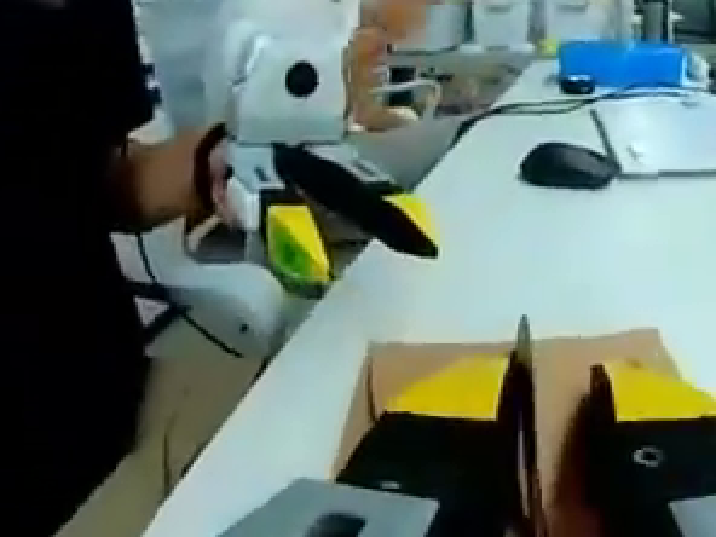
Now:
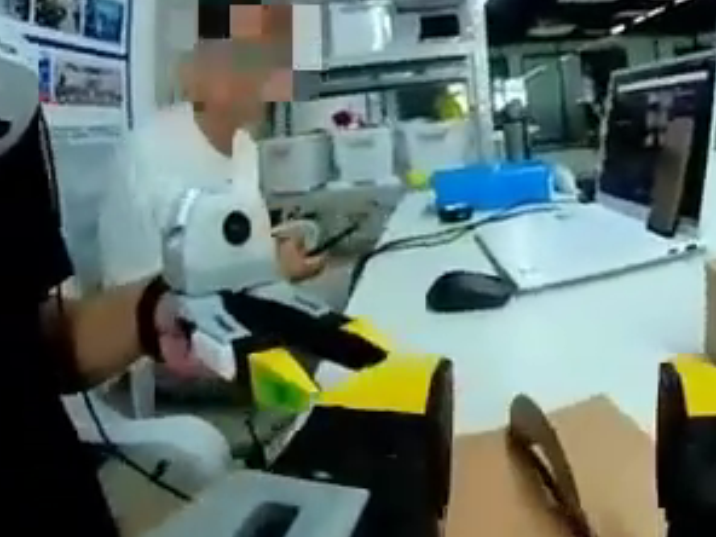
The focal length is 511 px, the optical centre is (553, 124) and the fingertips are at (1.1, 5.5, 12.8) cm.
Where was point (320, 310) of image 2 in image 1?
[374, 177]
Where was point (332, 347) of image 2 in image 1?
[371, 217]
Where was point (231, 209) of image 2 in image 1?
[296, 59]
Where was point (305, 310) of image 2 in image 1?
[357, 175]
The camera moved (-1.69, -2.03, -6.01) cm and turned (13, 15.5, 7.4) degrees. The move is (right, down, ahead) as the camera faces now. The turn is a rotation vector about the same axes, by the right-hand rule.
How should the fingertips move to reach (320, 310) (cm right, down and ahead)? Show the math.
Same point in image 1: (374, 177)
Lens distortion: too large to triangulate
Estimated depth ≈ 29.0 cm
Right of the camera ≈ -15.1 cm
Down from the camera ≈ 12.1 cm
From the fingertips = (right, down, depth) - fingertips = (-15.1, 12.1, 29.0) - (1.1, 5.5, 12.8) = (-16.2, 6.6, 16.2) cm
Would closing now pinch that exact spot? no
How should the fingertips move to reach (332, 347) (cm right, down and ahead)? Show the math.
Same point in image 1: (371, 217)
Lens distortion: too large to triangulate
Estimated depth ≈ 26.9 cm
Right of the camera ≈ -13.5 cm
Down from the camera ≈ 13.6 cm
From the fingertips = (right, down, depth) - fingertips = (-13.5, 13.6, 26.9) - (1.1, 5.5, 12.8) = (-14.6, 8.1, 14.1) cm
Would closing now pinch that exact spot? no
